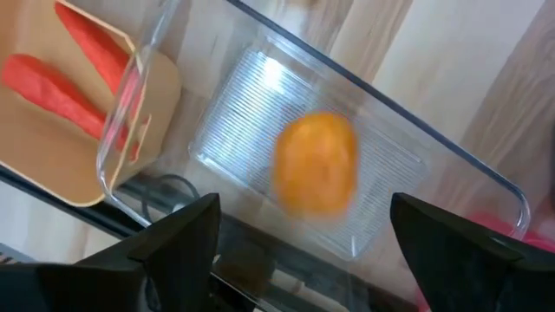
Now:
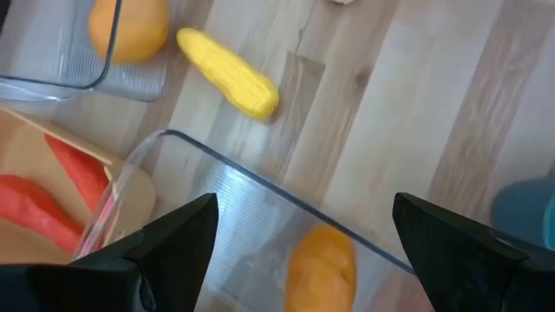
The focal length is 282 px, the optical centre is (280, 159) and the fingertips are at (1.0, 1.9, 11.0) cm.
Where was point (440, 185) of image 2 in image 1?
[504, 83]
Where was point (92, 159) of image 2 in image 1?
[108, 34]
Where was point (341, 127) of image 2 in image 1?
[394, 13]
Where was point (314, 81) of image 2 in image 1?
out of view
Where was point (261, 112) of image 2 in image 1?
out of view
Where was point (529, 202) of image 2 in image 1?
out of view
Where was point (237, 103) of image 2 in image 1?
out of view
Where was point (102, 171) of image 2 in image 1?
[121, 49]
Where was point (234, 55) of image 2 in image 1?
out of view
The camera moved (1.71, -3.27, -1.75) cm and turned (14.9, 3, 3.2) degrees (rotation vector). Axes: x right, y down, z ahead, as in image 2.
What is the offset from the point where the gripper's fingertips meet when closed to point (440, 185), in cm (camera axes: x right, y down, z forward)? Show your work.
Match in image 1: (504, 83)
Lens distortion: small
Without the rotation = (504, 83) rotated by (-14.9, -3, -3.2) degrees = (471, 149)
Parallax in y = 149 - 185 = -36 px
Pixels from centre = 149 - 159 = -10 px
Depth = (focal length · move down - pixels from centre · move ahead) / parallax = (282 · (-3.27) - (-10) · (-1.75)) / (-36) = (-922.14 - 17.5) / (-36) = -939.64 / (-36) = 26.1 cm
Right of the camera = (x - centre x) · depth / focal length = (440 - 280) · 26.1 / 282 = 14.8 cm
Down from the camera = (y - centre y) · depth / focal length = (185 - 159) · 26.1 / 282 = 2.4 cm
From the fingertips = (right, down, depth) - fingertips = (14.8, 2.4, 26.1) - (1.0, 1.9, 11.0) = (13.8, 0.5, 15.1) cm
Between the fingers? no
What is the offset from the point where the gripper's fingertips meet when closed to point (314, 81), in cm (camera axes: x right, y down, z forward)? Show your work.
Match in image 1: out of view, so can't triangulate
Depth by eye ≈ 27.8 cm
Right of the camera = (x - centre x) · depth / focal length = (314 - 280) · 27.8 / 282 = 3.4 cm
Down from the camera = (y - centre y) · depth / focal length = (81 - 159) · 27.8 / 282 = -7.7 cm
From the fingertips = (right, down, depth) - fingertips = (3.4, -7.7, 27.8) - (1.0, 1.9, 11.0) = (2.4, -9.6, 16.8) cm
Between the fingers? no
